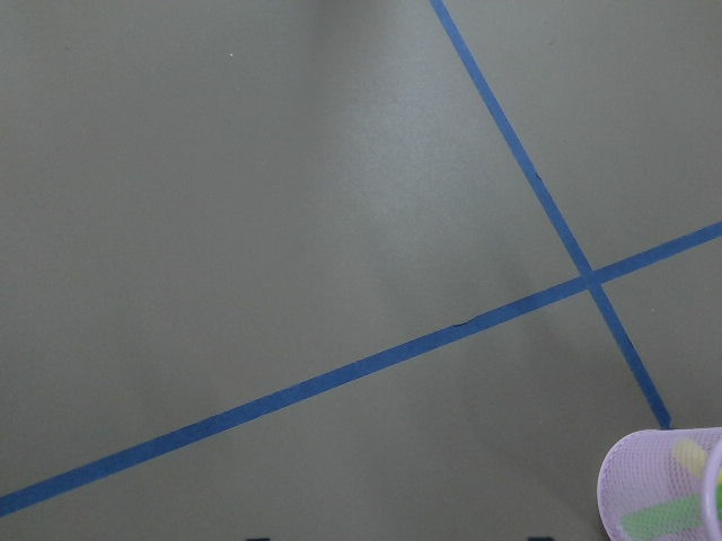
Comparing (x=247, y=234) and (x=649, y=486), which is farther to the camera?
(x=247, y=234)

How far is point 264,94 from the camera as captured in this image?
37.8cm

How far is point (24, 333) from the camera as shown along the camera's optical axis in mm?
309

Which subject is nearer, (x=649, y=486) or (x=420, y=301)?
(x=649, y=486)

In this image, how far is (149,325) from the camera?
31.9 centimetres

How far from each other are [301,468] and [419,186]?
0.200 meters

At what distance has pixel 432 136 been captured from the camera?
38.1cm

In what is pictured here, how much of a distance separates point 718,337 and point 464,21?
0.299m

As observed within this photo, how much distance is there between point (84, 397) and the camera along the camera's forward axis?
0.990ft

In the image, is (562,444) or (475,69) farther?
(475,69)

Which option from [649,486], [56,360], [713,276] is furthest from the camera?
[713,276]

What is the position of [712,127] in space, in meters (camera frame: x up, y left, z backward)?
(0.114, -0.277, -0.411)

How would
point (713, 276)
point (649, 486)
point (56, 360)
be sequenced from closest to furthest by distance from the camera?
point (649, 486) < point (56, 360) < point (713, 276)

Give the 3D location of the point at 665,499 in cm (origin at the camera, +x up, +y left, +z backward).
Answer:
(-11.1, -14.9, -25.5)

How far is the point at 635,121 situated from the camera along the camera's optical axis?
405mm

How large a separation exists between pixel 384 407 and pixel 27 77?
0.331m

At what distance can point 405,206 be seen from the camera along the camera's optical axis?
362mm

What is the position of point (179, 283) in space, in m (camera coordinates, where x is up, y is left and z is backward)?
(-0.007, 0.114, -0.328)

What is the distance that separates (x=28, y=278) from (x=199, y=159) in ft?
0.422

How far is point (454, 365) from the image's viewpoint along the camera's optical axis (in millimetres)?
331

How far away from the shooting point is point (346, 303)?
336mm

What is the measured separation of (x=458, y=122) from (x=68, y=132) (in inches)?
10.72

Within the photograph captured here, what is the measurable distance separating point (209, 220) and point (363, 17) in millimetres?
204
